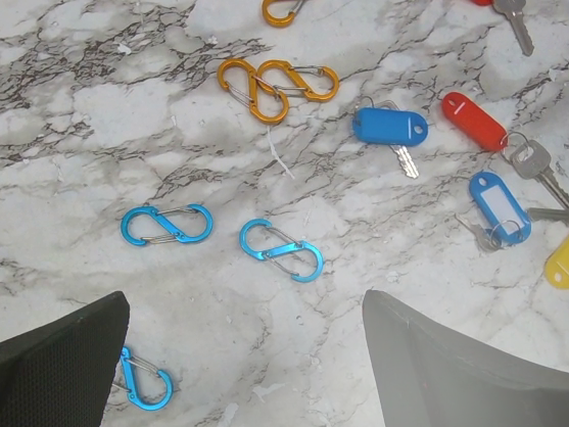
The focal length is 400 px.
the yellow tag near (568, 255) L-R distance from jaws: 19.2 cm right.
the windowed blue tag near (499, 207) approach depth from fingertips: 9.2 cm.
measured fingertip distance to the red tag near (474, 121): 19.7 cm.
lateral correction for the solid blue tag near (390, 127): Right.
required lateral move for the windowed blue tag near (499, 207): Right.
